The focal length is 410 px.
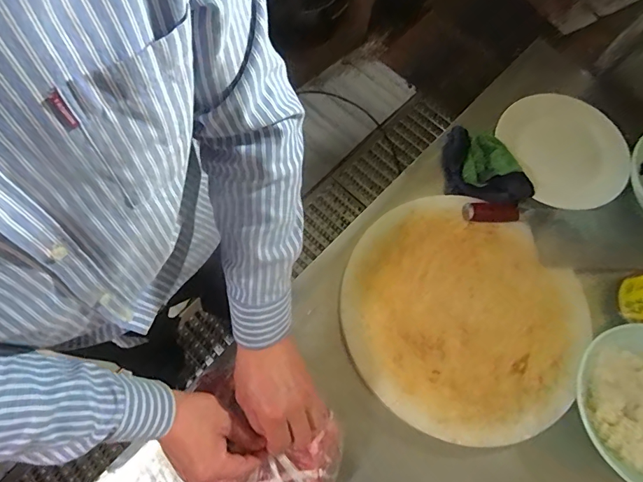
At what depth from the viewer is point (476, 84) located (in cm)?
160.3

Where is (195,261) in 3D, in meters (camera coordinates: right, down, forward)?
(-0.186, 0.030, 0.599)

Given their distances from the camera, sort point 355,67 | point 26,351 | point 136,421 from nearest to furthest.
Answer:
point 26,351 < point 136,421 < point 355,67

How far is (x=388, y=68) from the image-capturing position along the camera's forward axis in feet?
5.816

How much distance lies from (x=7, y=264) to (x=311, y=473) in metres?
0.423

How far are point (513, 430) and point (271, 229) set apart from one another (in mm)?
489

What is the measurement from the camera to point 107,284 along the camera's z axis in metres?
0.343

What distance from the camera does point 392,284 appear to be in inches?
26.91

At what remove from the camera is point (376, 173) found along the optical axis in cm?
164.1

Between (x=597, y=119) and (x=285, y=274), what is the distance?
73.0cm

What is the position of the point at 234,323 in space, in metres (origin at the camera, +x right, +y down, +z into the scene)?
(-0.100, 0.094, 0.472)

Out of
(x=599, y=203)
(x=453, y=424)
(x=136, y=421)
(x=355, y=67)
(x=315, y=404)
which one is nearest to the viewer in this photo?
(x=136, y=421)

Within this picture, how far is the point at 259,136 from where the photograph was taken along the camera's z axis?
1.217ft

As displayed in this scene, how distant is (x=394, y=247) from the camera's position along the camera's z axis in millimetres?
705

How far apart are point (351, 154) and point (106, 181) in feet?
4.821

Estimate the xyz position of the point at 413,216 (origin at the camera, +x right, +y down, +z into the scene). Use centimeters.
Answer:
(15.9, -4.4, 72.9)

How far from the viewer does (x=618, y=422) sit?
625 mm

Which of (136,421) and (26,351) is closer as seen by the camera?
(26,351)

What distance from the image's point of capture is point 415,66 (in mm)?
1730

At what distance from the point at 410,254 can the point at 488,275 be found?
12.7 centimetres

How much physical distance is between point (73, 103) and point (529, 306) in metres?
0.686

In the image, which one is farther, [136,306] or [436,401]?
[436,401]

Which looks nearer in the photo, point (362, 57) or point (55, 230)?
point (55, 230)
